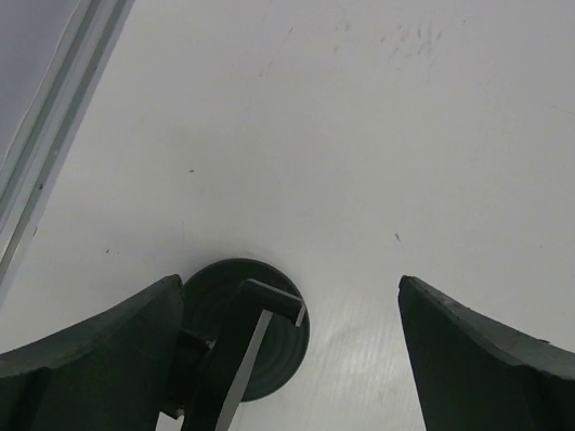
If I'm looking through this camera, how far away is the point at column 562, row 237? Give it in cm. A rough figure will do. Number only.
38

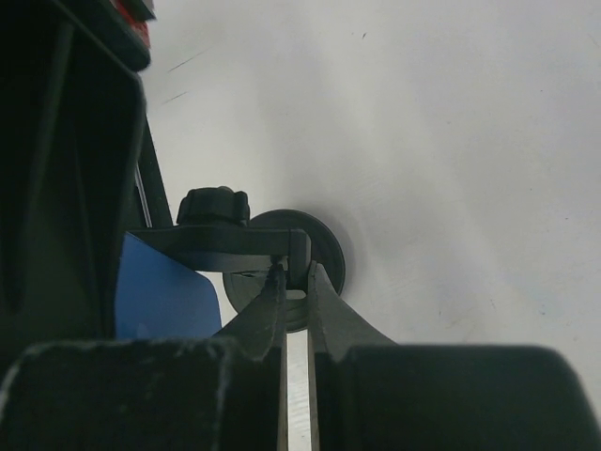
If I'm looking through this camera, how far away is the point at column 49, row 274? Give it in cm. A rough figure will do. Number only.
6

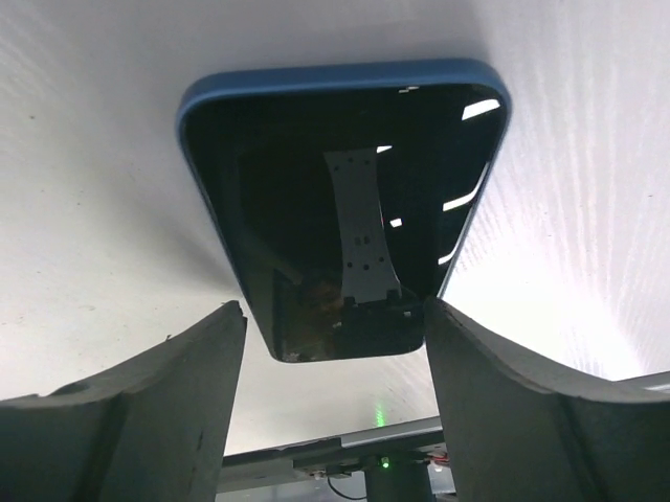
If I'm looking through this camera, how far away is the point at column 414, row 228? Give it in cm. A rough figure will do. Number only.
12

